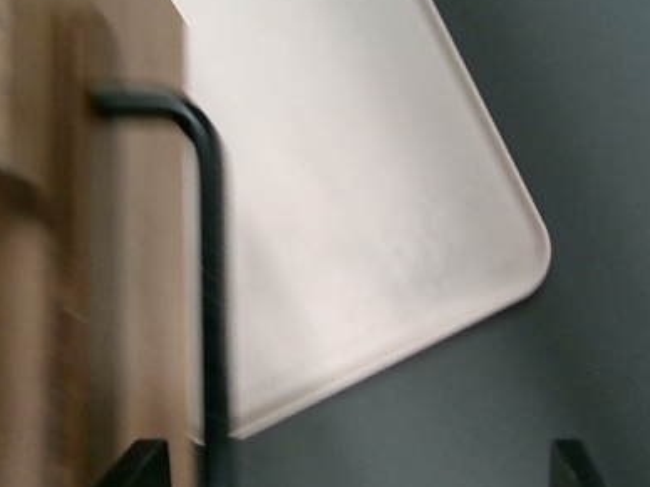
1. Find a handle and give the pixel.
column 210, row 298
